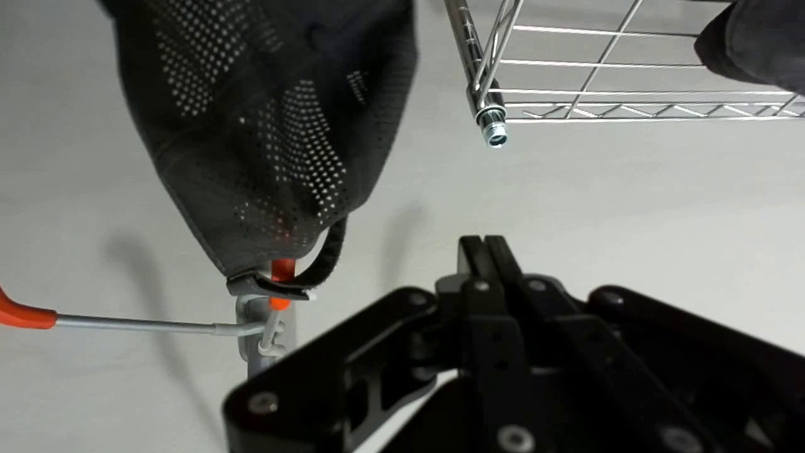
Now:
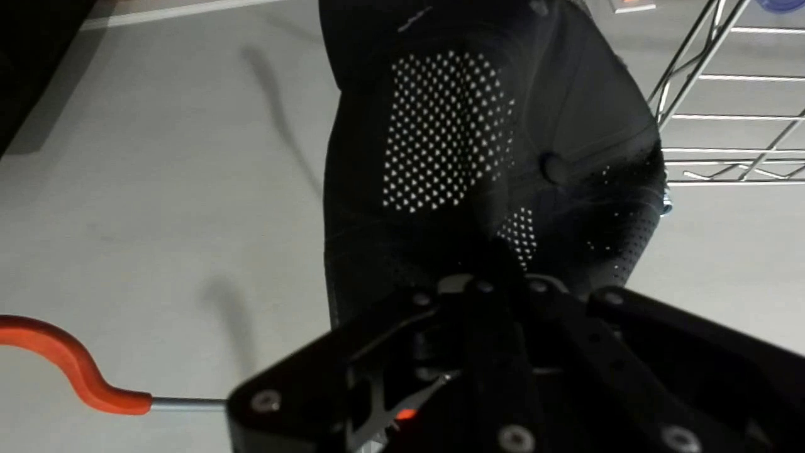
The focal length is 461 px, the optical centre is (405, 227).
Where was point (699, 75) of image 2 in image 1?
[513, 26]
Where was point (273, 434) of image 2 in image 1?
on the gripper
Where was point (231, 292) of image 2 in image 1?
[137, 249]
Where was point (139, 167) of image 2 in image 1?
[27, 128]
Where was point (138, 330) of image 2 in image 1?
[38, 290]
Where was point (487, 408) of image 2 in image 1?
on the gripper
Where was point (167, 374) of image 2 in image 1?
[74, 330]
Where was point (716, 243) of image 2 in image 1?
[578, 186]
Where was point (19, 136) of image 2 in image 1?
out of view
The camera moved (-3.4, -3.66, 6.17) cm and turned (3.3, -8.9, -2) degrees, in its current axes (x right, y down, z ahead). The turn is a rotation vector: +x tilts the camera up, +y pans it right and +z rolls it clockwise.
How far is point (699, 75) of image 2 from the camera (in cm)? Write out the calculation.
Match in image 1: (513, 26)
Lens distortion: small
Corrected for the turn = (513, 26) rotated by (-3.3, 8.9, 2) degrees = (595, 53)
Shift in x = 595 − 699 = -104 px
Pixels from centre = 595 − 405 = 190 px
Depth = (focal length × move right − pixels from centre × move ahead) ÷ shift = (461 × (-3.4) − 190 × 6.17) ÷ (-104) = (-1567.4 − 1172.3) ÷ (-104) = -2739.7 ÷ (-104) = 26.3 cm
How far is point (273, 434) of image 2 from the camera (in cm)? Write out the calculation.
Match in image 1: it moves with the camera, so can't triangulate
Depth ≈ 8.1 cm
